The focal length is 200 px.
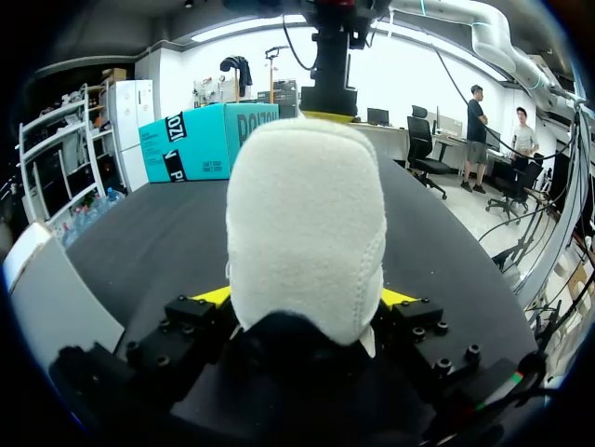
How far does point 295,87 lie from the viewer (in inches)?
93.24

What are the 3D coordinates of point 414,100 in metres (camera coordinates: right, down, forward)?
(1.832, -1.938, 2.377)

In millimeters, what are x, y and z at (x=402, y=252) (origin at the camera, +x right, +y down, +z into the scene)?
(105, 35, 184)

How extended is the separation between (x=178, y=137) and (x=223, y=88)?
314.6cm

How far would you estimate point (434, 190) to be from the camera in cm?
219.7

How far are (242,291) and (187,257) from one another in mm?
157

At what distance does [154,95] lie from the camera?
6.726 feet

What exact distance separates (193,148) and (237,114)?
11.8 cm

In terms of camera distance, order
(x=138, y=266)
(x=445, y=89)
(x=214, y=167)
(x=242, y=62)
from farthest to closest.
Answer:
(x=445, y=89) > (x=242, y=62) > (x=214, y=167) > (x=138, y=266)

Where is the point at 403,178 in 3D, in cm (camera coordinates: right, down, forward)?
(22.8, -9.1, 39.0)

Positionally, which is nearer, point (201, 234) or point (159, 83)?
point (201, 234)

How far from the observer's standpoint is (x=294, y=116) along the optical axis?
2.572 metres

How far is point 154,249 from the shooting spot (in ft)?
0.614

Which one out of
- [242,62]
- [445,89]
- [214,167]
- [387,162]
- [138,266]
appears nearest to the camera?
[138,266]

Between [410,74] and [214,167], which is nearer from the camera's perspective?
[214,167]

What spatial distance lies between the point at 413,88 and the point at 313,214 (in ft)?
11.718

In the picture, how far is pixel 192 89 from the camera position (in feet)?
8.759

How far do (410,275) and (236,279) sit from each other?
15.8cm

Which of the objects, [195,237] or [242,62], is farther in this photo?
[242,62]

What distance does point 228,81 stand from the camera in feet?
8.135

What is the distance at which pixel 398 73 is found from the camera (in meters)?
2.203

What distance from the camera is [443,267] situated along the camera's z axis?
159mm

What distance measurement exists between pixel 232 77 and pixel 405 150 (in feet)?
10.510
